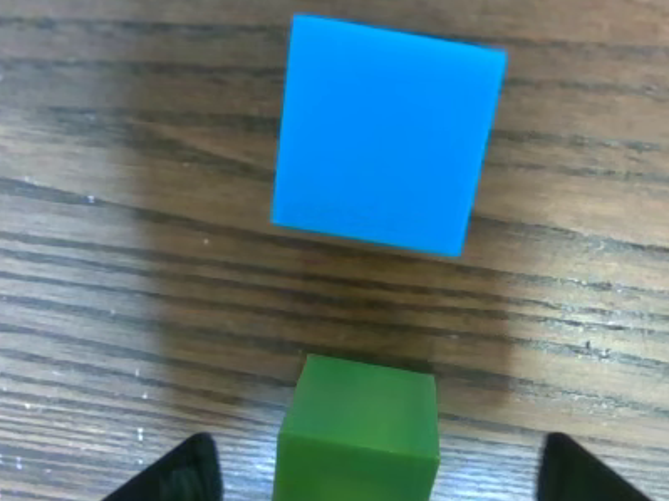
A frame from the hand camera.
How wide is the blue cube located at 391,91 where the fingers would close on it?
0.026 metres
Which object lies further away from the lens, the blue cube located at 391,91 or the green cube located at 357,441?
the green cube
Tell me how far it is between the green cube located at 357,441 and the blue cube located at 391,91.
0.053 metres
